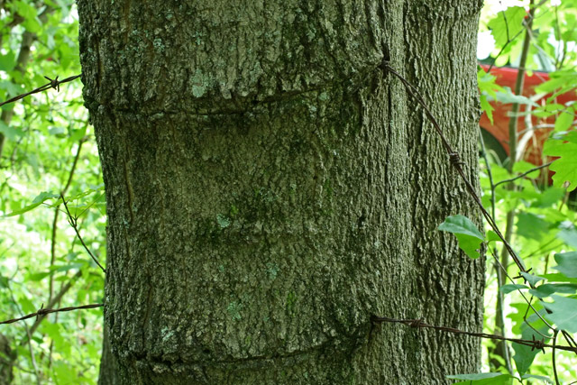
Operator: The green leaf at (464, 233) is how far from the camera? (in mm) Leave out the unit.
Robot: 895
